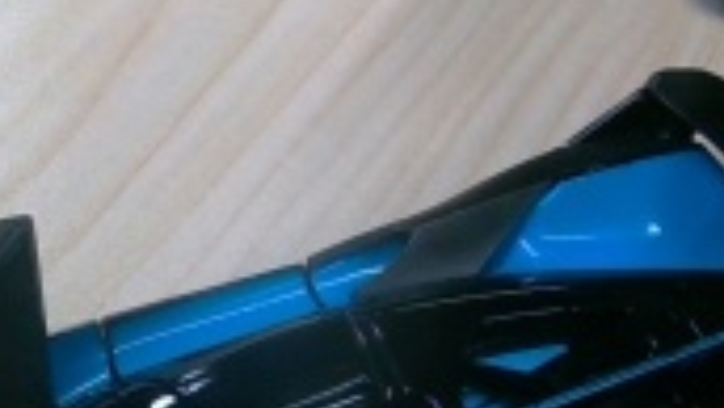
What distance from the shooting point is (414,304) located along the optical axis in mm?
99

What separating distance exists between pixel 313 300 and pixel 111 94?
2.66 inches

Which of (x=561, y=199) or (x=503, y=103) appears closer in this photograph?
(x=561, y=199)

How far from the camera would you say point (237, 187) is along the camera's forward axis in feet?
0.473

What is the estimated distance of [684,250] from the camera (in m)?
0.107

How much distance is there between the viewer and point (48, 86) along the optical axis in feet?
0.507

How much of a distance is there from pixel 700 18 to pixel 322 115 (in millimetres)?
73

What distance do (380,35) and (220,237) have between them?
50mm

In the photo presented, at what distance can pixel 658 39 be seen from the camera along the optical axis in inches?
6.51

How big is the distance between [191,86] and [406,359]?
0.261 feet

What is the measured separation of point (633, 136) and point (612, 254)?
1.7 cm

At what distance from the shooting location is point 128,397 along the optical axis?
0.086 metres

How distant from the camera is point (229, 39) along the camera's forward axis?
16.2 centimetres

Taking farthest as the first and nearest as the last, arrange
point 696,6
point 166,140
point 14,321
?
point 696,6
point 166,140
point 14,321

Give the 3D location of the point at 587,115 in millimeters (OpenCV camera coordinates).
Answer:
(38, -15, 155)

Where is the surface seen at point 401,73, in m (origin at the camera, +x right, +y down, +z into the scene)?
(0.007, -0.023, 0.159)

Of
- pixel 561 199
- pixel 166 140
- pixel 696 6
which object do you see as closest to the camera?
pixel 561 199

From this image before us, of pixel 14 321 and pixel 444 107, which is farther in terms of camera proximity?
pixel 444 107

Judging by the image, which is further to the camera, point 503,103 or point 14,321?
point 503,103

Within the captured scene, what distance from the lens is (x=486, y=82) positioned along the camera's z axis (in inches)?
6.22

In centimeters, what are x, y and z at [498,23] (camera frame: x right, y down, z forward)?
(2.5, -3.3, 16.6)

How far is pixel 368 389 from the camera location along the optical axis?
90 millimetres
